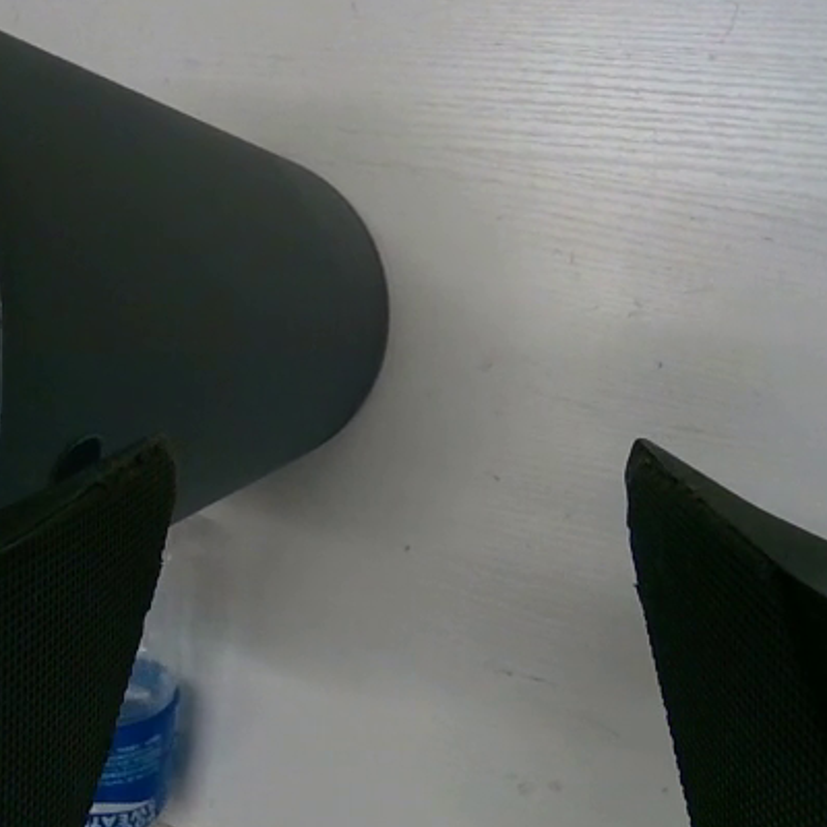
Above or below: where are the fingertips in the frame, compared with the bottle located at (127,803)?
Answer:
In the frame, the fingertips are above the bottle located at (127,803).
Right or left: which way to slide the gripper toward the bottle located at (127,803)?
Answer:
From what I can see, left.
